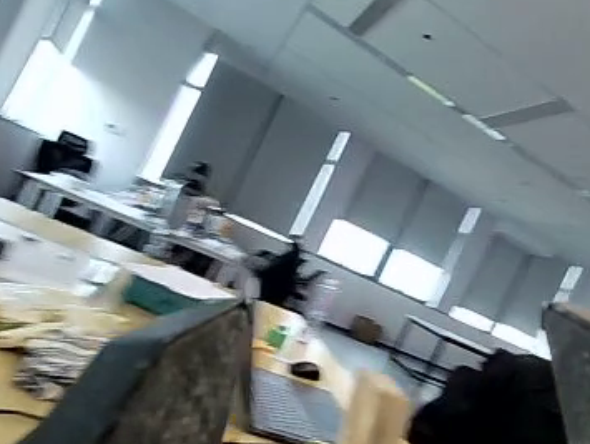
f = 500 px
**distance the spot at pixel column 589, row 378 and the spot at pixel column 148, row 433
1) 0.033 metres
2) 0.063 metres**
2) 0.063 metres

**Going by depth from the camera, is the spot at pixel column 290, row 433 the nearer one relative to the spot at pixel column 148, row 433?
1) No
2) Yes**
1) No

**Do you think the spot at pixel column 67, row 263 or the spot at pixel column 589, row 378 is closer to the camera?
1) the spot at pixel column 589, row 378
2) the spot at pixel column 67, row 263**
1) the spot at pixel column 589, row 378

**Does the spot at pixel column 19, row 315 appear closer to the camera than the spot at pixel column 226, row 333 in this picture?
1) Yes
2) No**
2) No

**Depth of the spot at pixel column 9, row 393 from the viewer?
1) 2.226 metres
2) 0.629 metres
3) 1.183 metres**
2) 0.629 metres

